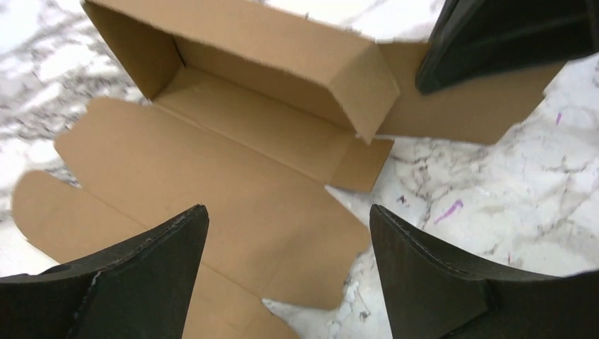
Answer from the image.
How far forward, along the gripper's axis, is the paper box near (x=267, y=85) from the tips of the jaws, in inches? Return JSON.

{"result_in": 5.4}

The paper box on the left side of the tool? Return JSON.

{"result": true}

